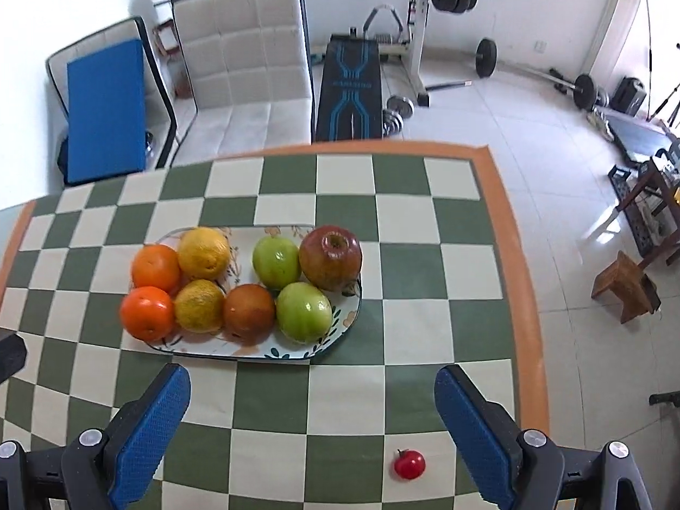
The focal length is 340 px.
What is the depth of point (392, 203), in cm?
42.9
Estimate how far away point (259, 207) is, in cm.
43.9
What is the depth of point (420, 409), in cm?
31.9
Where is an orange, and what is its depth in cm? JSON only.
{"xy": [145, 309], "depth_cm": 31.1}
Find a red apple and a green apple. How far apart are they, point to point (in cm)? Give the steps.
Red apple: at (329, 253), depth ≈ 31.4 cm
Green apple: at (302, 307), depth ≈ 31.7 cm
Difference across the image ≈ 5.7 cm
Depth difference = 31.7 - 31.4 = 0.3 cm
Distance = sqrt(difference across the image^2 + depth difference^2) = sqrt(5.7^2 + 0.3^2) = 5.7 cm
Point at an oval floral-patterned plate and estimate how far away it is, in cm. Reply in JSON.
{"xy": [275, 346], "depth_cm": 34.2}
